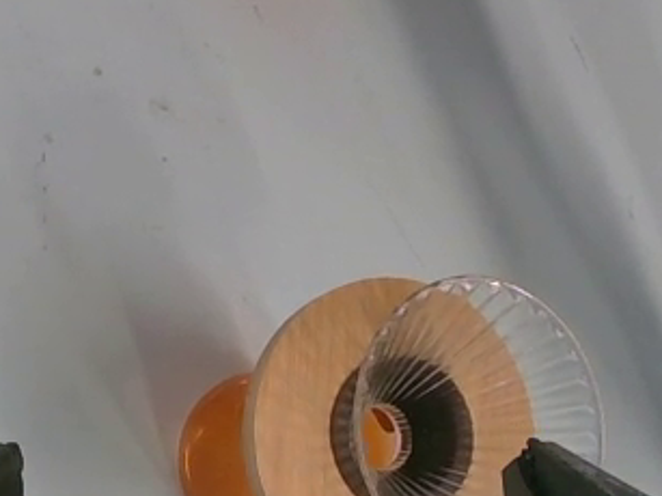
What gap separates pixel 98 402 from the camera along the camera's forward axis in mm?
399

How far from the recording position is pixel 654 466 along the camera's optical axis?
1.804ft

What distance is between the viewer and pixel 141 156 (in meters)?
0.444

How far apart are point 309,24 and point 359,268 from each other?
0.485 ft

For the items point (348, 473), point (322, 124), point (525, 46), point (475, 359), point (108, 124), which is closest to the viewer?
point (348, 473)

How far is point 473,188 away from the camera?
1.771 feet

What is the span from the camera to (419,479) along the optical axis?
1.029 ft

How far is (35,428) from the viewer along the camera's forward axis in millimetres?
382

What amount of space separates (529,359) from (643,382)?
0.292m

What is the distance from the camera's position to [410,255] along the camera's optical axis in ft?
1.657

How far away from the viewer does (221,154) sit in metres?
0.465

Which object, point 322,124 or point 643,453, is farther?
point 643,453

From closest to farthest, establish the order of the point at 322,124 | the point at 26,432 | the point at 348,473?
the point at 348,473
the point at 26,432
the point at 322,124

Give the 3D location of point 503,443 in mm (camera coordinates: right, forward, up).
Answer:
(66, 320, -75)

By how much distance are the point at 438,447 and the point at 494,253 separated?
232mm

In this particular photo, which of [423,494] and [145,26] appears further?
[145,26]

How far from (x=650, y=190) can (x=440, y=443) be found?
14.17 inches

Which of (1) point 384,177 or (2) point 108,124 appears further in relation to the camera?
(1) point 384,177

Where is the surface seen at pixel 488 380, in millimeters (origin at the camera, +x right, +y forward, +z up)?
(60, 322, -51)

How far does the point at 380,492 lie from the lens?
0.968ft

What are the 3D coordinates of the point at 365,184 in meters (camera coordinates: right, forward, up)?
(0.020, 0.504, 0.036)

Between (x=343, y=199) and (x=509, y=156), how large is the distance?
0.427 feet

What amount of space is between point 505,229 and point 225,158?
18.8cm
